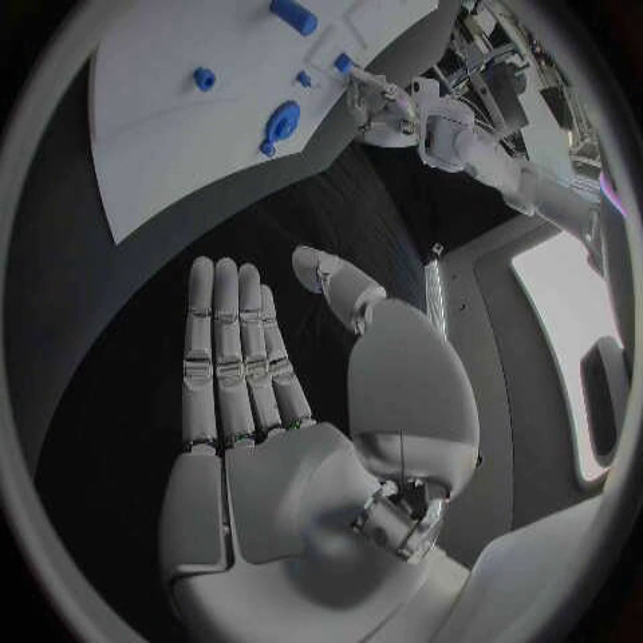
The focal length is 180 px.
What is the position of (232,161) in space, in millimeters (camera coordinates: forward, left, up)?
(201, 119, 181)

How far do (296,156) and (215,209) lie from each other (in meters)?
0.235

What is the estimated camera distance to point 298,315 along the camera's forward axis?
2.441ft

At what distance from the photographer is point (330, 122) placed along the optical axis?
1.088ft

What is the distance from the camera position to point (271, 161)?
0.306m

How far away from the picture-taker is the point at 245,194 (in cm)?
33.7

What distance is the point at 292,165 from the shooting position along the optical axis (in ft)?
1.339

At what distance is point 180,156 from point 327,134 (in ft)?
1.366

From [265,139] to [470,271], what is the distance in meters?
2.583

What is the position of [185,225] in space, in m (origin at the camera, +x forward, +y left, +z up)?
(0.230, 0.211, 0.123)

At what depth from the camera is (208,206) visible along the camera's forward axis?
0.252m

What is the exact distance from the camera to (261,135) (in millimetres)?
204

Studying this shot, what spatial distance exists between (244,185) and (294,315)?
474 mm

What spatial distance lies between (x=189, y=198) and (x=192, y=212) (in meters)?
0.031

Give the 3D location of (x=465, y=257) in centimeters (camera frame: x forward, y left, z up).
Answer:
(192.5, -205.0, 69.5)

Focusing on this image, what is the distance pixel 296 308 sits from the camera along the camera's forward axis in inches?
29.33

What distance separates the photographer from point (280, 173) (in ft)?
1.287
